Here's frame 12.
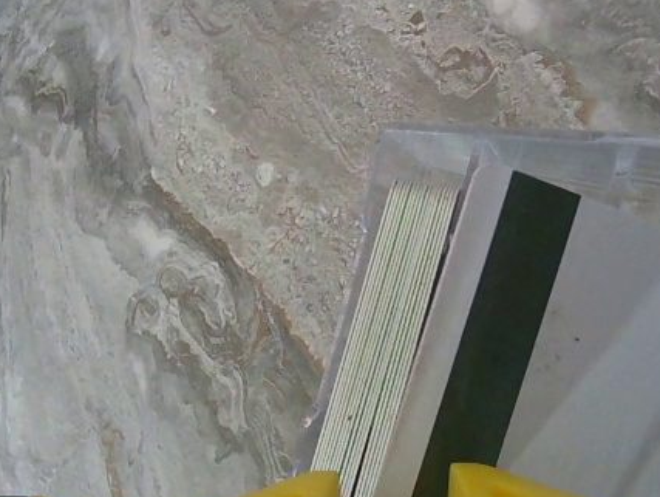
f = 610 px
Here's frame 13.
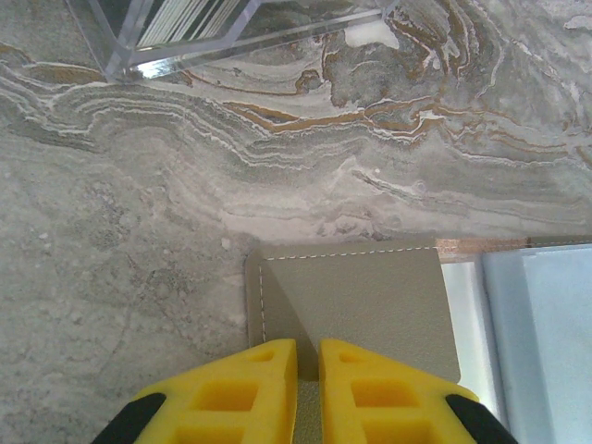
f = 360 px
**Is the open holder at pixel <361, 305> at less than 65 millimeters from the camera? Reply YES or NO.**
NO

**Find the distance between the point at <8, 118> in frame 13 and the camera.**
83 millimeters

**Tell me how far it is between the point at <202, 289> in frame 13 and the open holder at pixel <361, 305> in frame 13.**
45 millimeters

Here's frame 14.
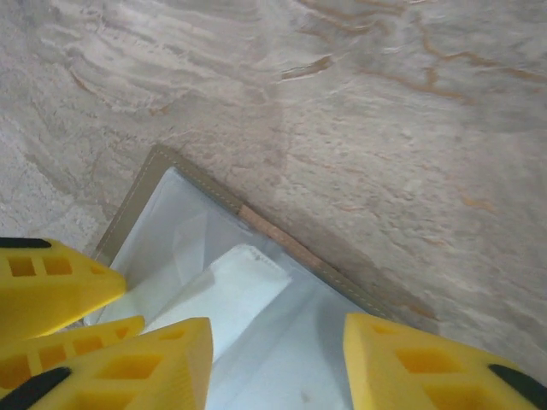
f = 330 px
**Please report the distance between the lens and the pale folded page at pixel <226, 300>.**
148 millimeters

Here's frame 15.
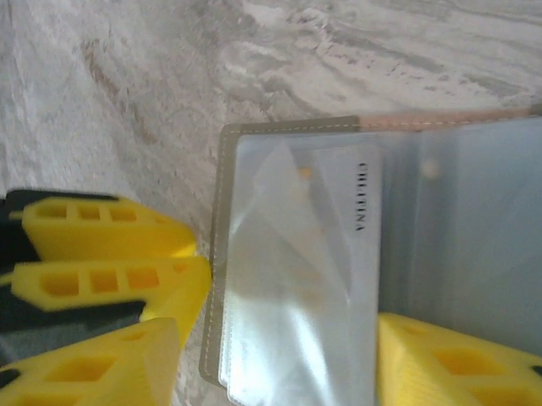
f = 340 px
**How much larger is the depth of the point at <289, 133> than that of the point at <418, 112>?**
28 millimeters

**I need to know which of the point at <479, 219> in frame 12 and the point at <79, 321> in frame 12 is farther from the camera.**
the point at <79, 321> in frame 12

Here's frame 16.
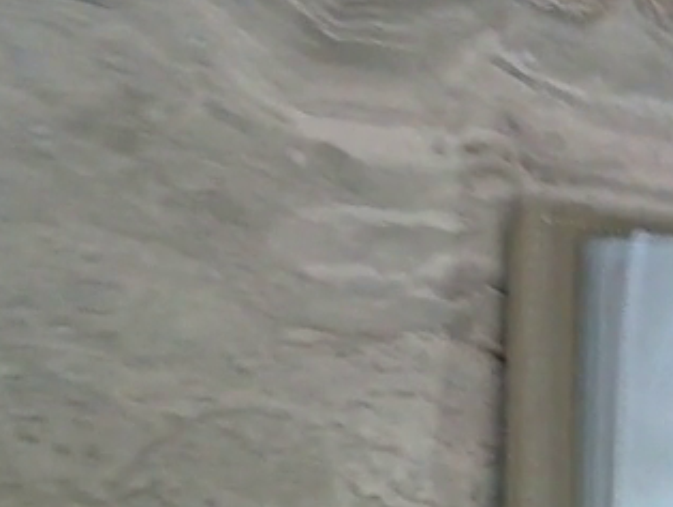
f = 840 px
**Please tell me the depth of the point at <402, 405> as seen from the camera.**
148 millimeters

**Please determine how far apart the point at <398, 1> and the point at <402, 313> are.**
58 millimeters

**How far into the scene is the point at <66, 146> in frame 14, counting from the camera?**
197 millimeters

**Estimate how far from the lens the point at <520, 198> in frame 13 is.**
137 millimeters

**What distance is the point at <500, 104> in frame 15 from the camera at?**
87 millimeters

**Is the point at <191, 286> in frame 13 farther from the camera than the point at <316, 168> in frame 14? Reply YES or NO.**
NO

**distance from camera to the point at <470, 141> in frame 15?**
91 millimeters

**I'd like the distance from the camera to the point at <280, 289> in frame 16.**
142 millimeters

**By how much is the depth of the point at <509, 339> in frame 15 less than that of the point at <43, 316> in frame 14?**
55 millimeters

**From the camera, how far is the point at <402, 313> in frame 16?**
149 millimeters

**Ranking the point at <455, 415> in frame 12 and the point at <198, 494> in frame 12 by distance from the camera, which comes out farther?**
the point at <198, 494> in frame 12

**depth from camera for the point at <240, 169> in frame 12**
261 millimeters

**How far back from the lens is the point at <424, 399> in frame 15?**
65 millimeters

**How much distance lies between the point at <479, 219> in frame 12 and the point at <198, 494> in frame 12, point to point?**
200 millimeters

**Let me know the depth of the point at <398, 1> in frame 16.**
155 millimeters

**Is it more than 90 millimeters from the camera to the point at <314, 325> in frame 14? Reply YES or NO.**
YES

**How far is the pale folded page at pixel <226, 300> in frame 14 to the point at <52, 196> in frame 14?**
130 millimeters

